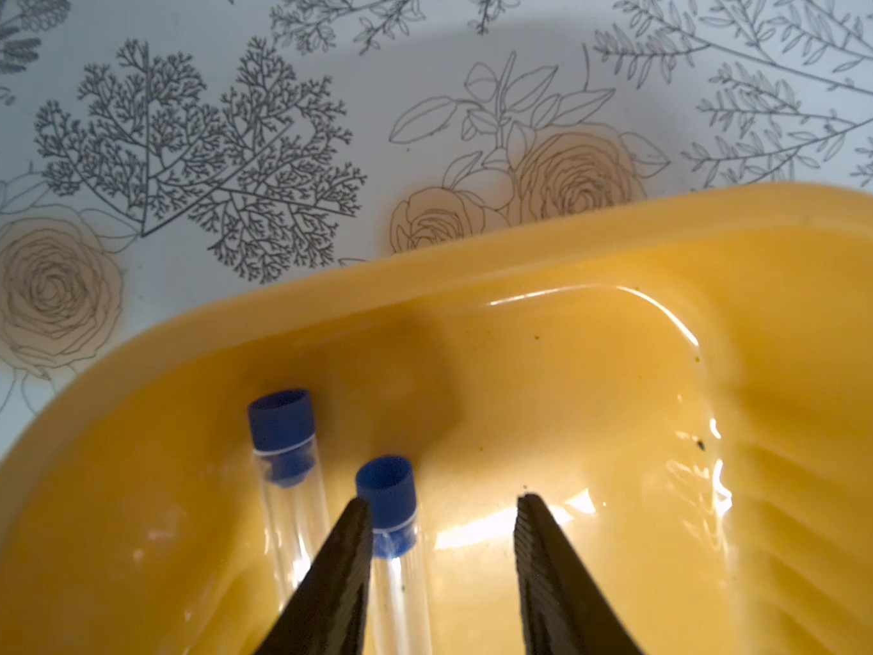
Question: To close up the packing gap between the gripper and the test tube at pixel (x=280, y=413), which direction should the test tube be pushed, as seen from the camera, left or right?
Answer: right

Question: Is the test tube in the direction the gripper goes when it moves left in the camera image?
Answer: yes

